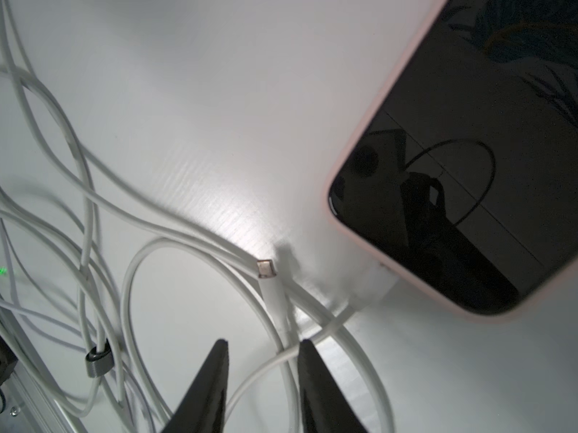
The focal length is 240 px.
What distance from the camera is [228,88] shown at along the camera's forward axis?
0.112 meters

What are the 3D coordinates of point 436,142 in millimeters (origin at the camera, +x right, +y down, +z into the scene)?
(49, -23, 88)

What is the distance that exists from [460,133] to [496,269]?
44 millimetres

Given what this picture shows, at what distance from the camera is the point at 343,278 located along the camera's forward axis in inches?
4.51

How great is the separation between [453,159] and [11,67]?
264 millimetres

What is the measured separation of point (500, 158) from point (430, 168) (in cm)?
1.9

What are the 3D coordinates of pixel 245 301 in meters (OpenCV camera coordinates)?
(-0.024, 0.043, 0.130)

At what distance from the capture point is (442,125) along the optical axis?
0.284 feet

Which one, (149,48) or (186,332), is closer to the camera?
(149,48)

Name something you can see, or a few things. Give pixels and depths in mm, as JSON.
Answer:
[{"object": "loose plug", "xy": [265, 269], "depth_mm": 118}]

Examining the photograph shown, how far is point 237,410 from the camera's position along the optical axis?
0.147 metres

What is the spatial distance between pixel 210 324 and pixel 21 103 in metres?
0.194

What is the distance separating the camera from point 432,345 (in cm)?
11.0

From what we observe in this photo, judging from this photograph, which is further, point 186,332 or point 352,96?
point 186,332

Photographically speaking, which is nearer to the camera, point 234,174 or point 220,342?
point 220,342

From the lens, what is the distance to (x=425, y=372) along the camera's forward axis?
0.112m

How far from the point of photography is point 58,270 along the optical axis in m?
0.176

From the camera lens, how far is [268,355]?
0.133 metres
